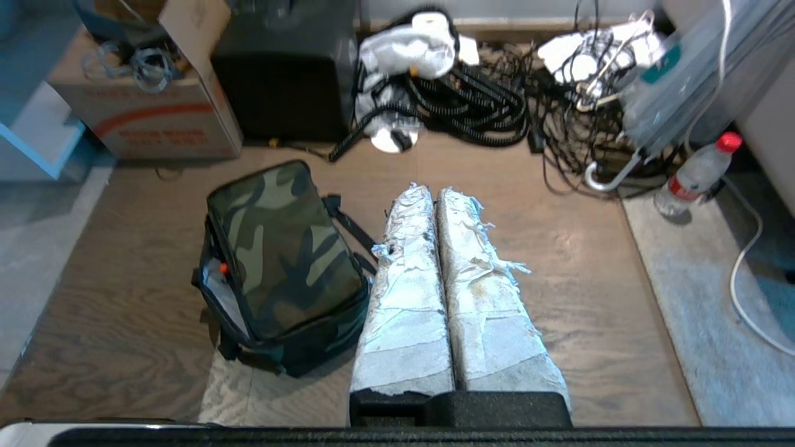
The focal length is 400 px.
If the red lid at x=730, y=141 had to go to where the bag at x=282, y=284 is, what would the move be in the camera's left/right, up/down and forward/back directions? Report lengths in cm. Answer: left 75.3 centimetres / down 23.7 centimetres / back 7.6 centimetres
Is the bottle thinner than 3 centimetres in width? Answer yes or no. Answer: no
Getting the bag at x=282, y=284 to the bottle means moving it which way on screen, right or left? Answer: right
To bring the bag at x=282, y=284 over to the bottle, does the robot need to move it down or up in the image? Answer: up
